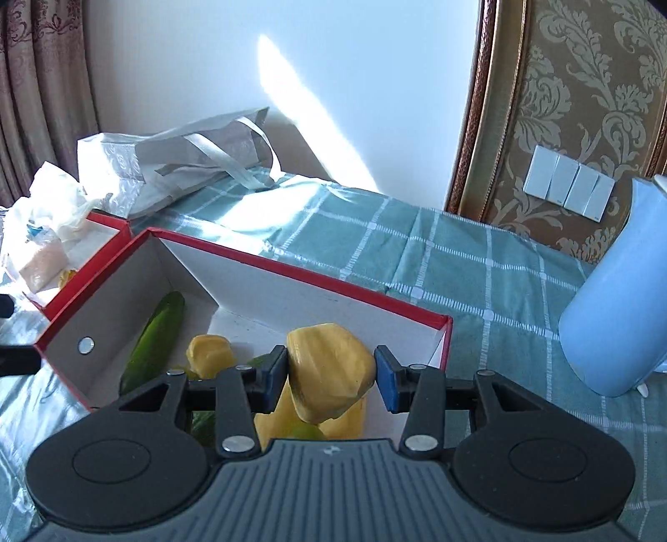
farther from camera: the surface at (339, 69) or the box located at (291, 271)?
Looks like the surface at (339, 69).
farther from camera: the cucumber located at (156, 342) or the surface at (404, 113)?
Looks like the surface at (404, 113).
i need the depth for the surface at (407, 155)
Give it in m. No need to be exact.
0.60m or so.
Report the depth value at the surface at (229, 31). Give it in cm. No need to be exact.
Approximately 53cm.
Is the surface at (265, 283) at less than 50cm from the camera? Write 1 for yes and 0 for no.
1
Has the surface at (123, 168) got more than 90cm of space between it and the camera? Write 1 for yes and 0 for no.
0
